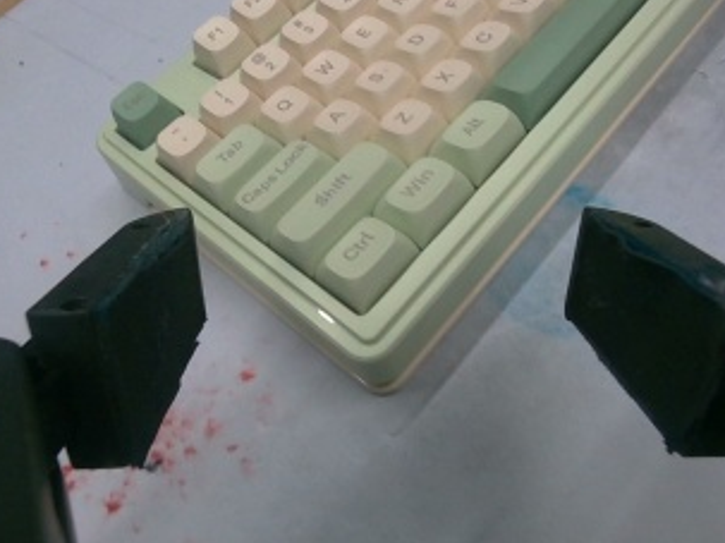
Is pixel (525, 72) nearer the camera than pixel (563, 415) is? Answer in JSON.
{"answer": false}
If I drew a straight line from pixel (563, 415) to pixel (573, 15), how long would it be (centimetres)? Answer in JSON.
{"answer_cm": 11.6}
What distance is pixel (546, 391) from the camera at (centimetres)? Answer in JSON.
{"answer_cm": 12.8}
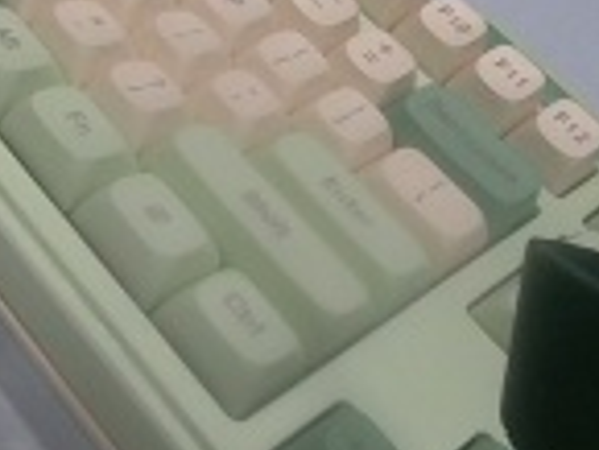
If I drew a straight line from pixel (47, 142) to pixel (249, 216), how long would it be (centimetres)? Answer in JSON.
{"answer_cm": 3.8}
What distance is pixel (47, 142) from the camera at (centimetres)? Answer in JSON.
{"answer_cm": 15.7}
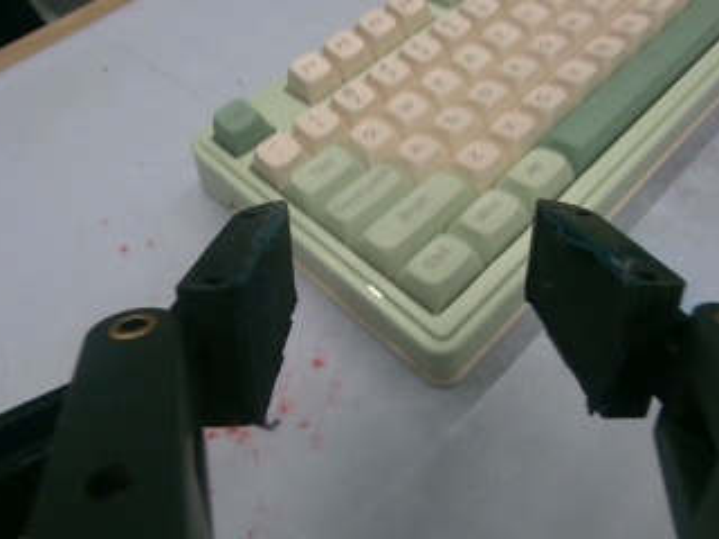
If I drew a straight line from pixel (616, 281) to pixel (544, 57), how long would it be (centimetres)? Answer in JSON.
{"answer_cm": 14.3}
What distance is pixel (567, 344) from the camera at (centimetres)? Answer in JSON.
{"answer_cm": 9.2}
